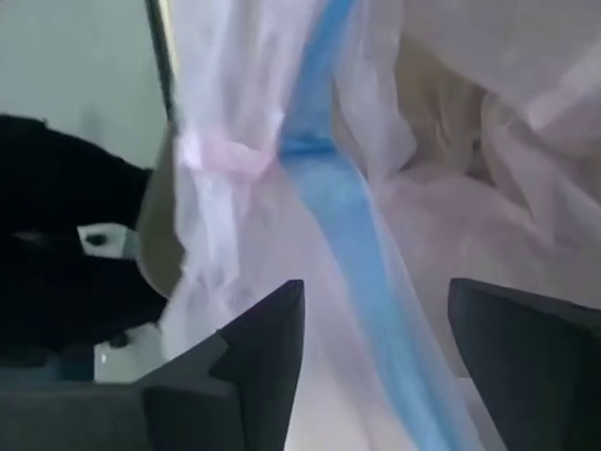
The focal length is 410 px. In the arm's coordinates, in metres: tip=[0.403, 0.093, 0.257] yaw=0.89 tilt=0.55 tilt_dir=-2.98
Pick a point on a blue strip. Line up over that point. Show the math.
Blue strip: pixel (355, 265)
Spot straight below the gripper: (399, 282)
Offset right in the image ≈ -0.016 m
Offset up in the image ≈ 0.005 m
Image right, in the arm's axes = (cos(yaw), sin(yaw)) = (cos(0.89), sin(0.89)) = (0.629, 0.777)
Image up, in the arm's axes = (-sin(yaw), cos(yaw)) = (-0.777, 0.629)
Move = offset right · image right + offset up · image up = -0.016 · (0.629, 0.777) + 0.005 · (-0.777, 0.629) = (-0.014, -0.009) m
New position = tip + move = (0.403, 0.093) + (-0.014, -0.009) = (0.389, 0.084) m
Distance to move = √((-0.014)² + (-0.009)²) = 0.017 m
Lined up to begin with (within 0.02 m)? 0.017 < 0.02, so yes
